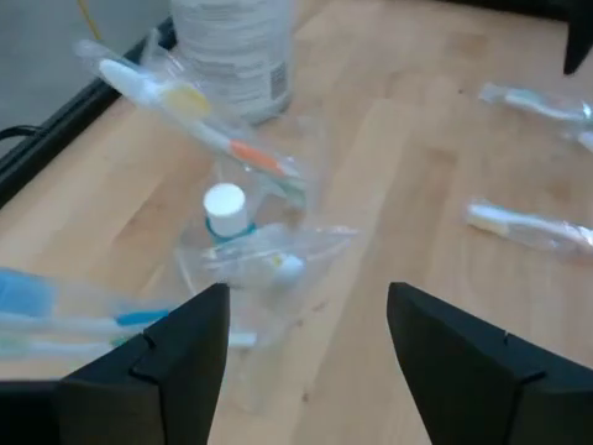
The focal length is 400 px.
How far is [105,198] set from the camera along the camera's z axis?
1.106ft

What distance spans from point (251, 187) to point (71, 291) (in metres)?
0.163

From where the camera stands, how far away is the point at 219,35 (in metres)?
0.305

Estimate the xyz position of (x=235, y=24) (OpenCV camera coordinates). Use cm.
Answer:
(-4.7, -15.0, 29.9)

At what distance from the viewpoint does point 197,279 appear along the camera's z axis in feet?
0.960

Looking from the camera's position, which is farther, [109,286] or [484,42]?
[484,42]

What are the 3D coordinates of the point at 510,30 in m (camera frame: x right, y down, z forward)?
(0.260, -0.235, 0.505)

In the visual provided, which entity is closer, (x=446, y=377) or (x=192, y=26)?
(x=446, y=377)

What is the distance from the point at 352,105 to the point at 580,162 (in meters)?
0.210

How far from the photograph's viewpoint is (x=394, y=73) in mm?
447

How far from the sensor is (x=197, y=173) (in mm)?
356

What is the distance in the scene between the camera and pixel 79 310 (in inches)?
10.85

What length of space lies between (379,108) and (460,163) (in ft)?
0.326

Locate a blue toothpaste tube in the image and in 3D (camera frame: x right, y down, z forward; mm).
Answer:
(226, 211), at (-38, -6, 211)

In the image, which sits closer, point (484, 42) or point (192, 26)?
point (192, 26)

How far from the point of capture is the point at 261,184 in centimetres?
34.7

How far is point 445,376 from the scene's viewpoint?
0.080 meters

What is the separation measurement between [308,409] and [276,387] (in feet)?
0.077
